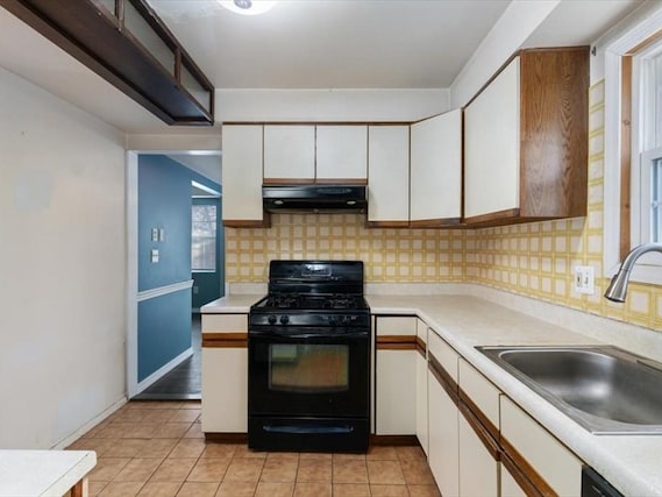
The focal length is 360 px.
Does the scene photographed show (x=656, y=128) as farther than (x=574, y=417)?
Yes

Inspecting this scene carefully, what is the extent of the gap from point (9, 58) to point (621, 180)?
2886 mm

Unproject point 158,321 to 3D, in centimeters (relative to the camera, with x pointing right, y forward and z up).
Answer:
(-171, 361, -73)

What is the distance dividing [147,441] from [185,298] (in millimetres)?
2009

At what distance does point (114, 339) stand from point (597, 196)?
332 cm

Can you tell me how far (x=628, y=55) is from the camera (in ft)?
4.52

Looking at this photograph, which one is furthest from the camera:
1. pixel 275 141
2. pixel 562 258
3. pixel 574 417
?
pixel 275 141

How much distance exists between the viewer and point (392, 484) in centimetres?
196

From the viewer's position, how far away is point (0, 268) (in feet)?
6.37

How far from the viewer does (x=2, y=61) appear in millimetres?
1880

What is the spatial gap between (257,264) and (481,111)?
189cm

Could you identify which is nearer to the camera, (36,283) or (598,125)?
(598,125)

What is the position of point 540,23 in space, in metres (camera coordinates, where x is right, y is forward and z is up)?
(0.83, 1.42, 0.89)

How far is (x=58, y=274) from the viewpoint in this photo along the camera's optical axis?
235 cm

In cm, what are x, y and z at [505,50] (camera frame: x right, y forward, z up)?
(85, 175, 97)

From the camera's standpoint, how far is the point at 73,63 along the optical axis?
6.24 feet

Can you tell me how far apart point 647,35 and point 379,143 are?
1.49 m

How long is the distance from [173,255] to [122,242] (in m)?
0.94

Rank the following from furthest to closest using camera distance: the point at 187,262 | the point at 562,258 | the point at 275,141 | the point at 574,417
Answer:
the point at 187,262 > the point at 275,141 > the point at 562,258 > the point at 574,417

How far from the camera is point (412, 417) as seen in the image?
2.28 m

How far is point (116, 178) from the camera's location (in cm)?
293

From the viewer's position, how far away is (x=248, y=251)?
2.88 m

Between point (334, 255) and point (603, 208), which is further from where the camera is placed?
point (334, 255)
